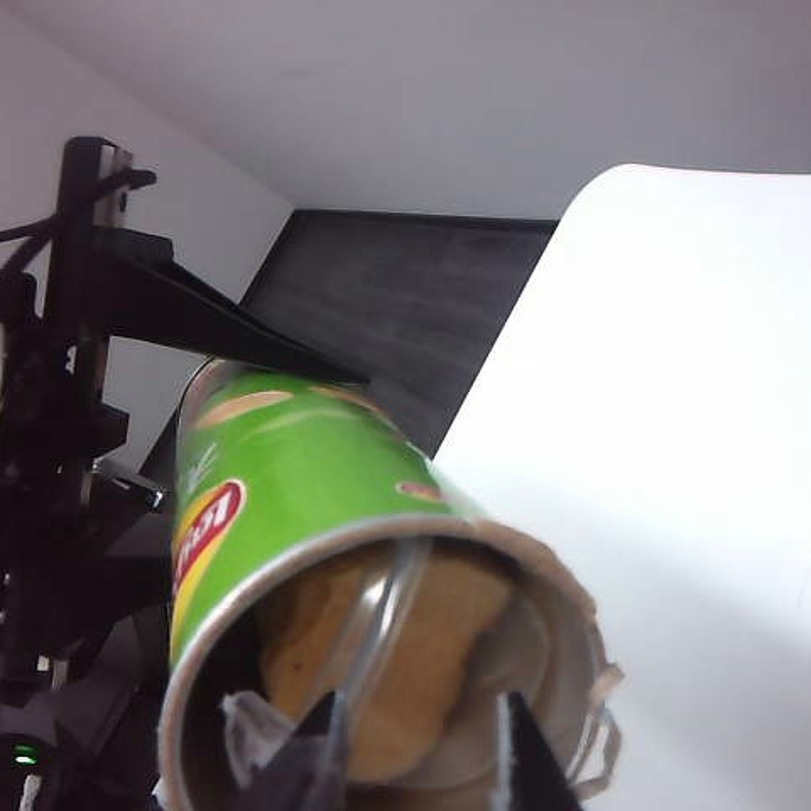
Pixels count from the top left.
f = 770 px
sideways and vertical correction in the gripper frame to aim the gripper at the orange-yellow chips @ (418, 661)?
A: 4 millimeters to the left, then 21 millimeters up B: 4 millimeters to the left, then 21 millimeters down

B: 4 millimeters to the left, then 21 millimeters down

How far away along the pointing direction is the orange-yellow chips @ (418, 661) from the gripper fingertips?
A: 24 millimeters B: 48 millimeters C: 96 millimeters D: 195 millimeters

A: 24 millimeters

